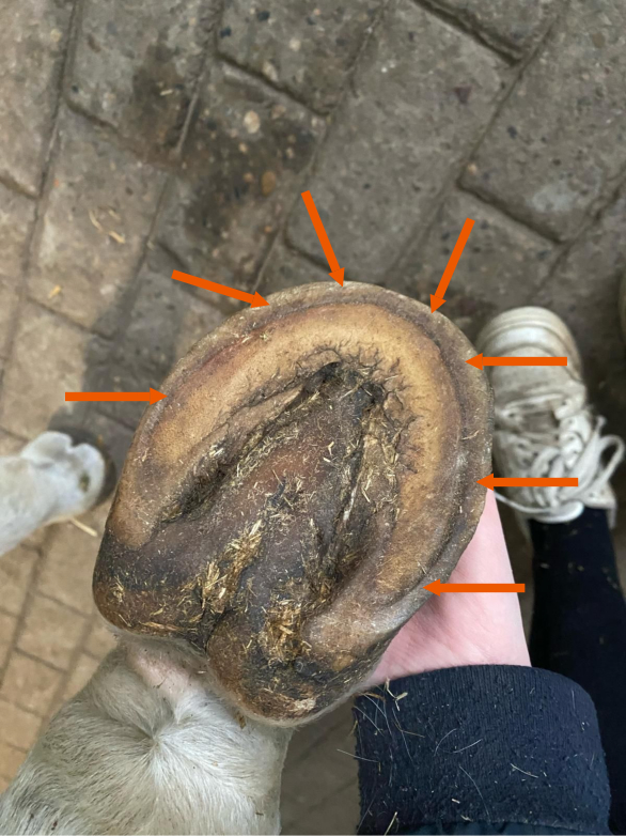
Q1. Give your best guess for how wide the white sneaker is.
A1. Approx. 0.087 m

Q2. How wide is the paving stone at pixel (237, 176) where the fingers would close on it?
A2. Approx. 0.098 m

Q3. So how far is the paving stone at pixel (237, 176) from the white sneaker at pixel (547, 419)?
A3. Approx. 0.342 m

